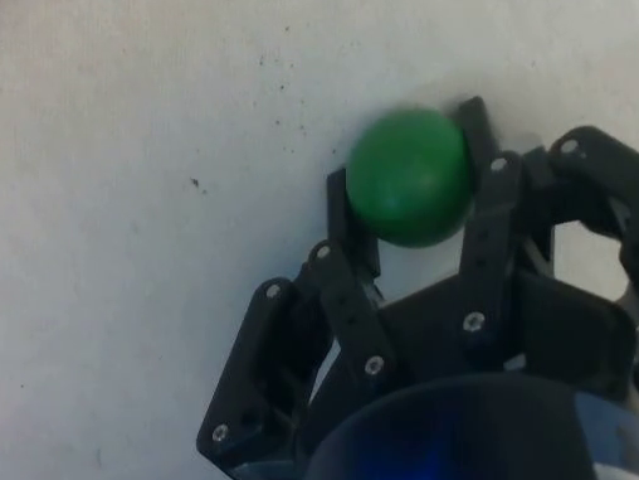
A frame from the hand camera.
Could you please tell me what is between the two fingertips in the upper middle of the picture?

It is a smooth green ball.

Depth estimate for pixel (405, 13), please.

Roughly 9.4 inches.

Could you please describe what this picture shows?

A black robotic gripper is positioned with its fingers around a round green object above a pale, speckled surface.

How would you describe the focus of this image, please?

Slightly soft and blurry.

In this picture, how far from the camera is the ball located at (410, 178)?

Roughly 8.9 inches.

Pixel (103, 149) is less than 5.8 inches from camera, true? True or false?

false

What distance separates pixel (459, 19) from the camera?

Around 9.5 inches.

